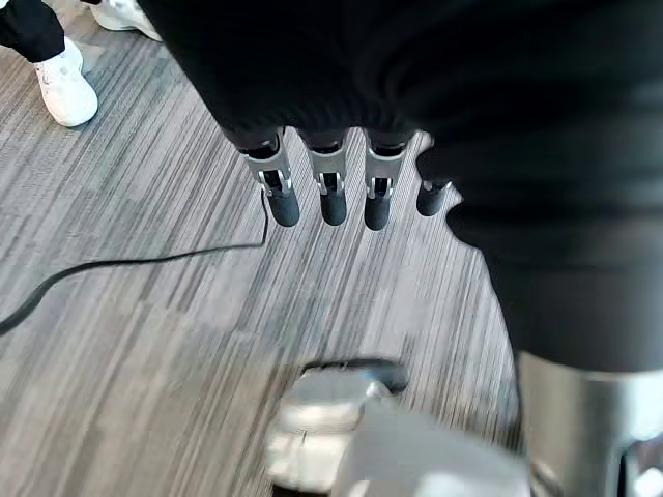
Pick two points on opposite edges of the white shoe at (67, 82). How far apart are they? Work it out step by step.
True span ≈ 9.6 cm
Endpoints: (41, 92), (83, 77)
Apparent span = √((83 − 41)² + (92 − 77)²) = 45 px
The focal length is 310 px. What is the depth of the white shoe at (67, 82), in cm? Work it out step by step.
Depth = focal length × true span / apparent span = 310 × 9.6 / 45 = 66.1 cm
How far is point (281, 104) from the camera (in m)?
0.079
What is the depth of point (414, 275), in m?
0.670
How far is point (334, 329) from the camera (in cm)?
63.2
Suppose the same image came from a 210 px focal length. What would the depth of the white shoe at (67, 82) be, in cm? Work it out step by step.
Depth = focal length × true span / apparent span = 210 × 9.6 / 45 = 44.8 cm
